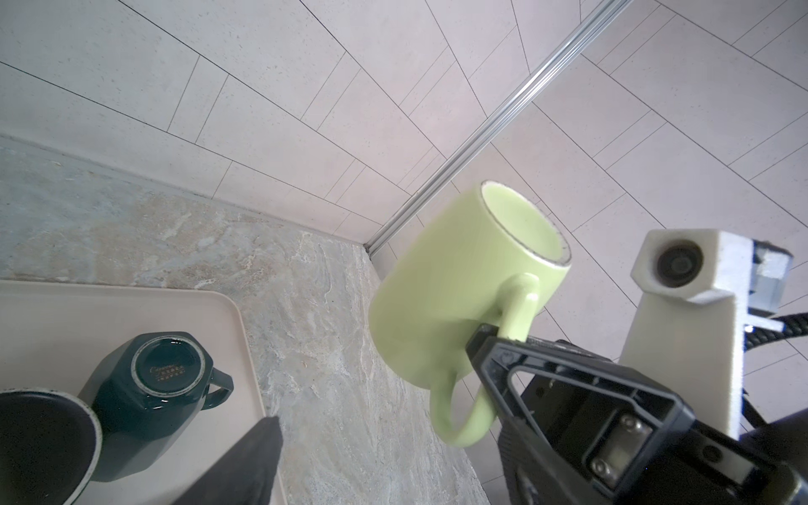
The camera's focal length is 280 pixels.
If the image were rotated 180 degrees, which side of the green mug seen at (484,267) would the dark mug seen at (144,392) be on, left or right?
right
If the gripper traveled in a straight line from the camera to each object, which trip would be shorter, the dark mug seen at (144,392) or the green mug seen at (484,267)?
the green mug
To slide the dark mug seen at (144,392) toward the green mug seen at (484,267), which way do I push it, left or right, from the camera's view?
right
